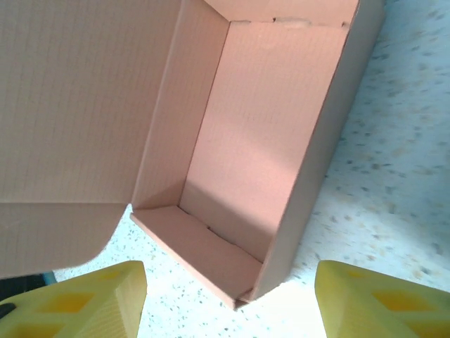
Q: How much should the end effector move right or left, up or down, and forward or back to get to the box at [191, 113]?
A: 2.6 cm left, 2.3 cm up and 12.4 cm forward from the fingertips.
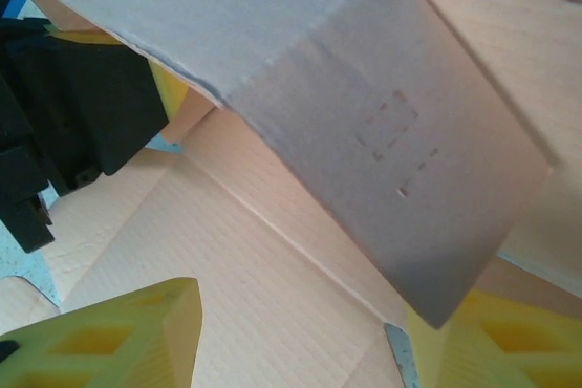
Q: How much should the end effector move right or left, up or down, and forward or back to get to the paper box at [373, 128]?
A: 1.0 cm right, 4.8 cm up and 1.3 cm back from the fingertips.
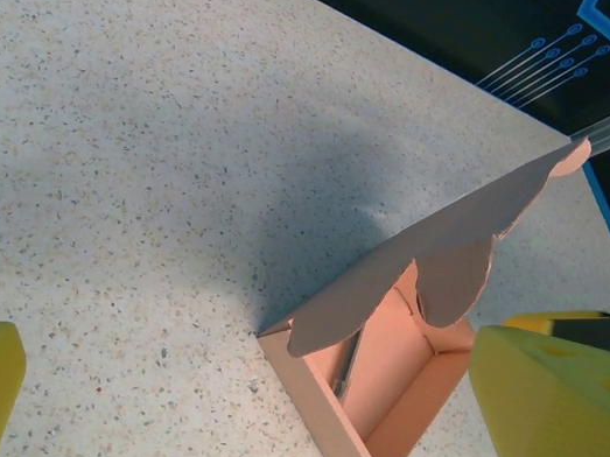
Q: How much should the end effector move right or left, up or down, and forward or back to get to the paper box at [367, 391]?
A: 9.0 cm right, 21.4 cm down and 15.9 cm forward from the fingertips.
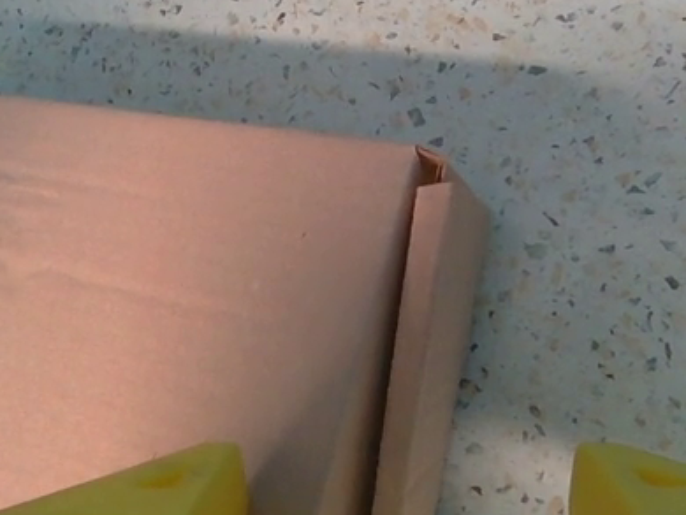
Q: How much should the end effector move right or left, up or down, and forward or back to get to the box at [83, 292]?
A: 5.5 cm left, 1.0 cm up and 3.1 cm forward from the fingertips.
